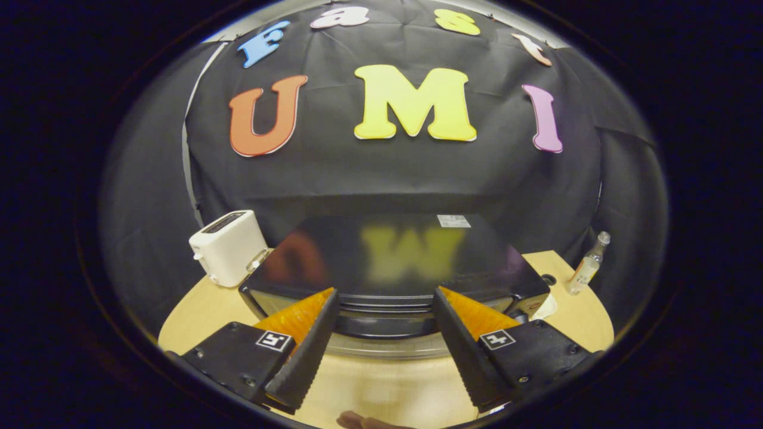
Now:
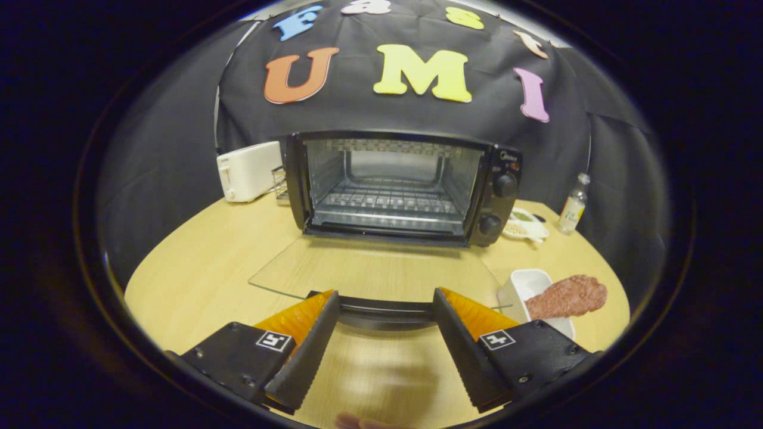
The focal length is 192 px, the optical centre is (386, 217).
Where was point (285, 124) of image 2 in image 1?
[259, 184]
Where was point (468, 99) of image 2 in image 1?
[473, 136]
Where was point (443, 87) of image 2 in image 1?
[441, 122]
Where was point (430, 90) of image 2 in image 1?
[426, 129]
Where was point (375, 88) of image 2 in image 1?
[357, 132]
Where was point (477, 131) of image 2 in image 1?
[485, 179]
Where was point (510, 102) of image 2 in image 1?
[521, 134]
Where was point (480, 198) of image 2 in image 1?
hidden
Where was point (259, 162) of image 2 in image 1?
[235, 243]
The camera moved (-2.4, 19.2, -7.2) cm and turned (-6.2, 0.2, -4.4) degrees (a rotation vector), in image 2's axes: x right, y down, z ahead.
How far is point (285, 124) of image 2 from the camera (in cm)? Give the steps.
Match in image 1: (259, 184)
Lens distortion: too large to triangulate
Depth by eye ~ 57.2 cm
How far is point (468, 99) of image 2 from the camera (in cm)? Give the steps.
Match in image 1: (473, 136)
Lens distortion: too large to triangulate
Depth by eye ~ 51.5 cm
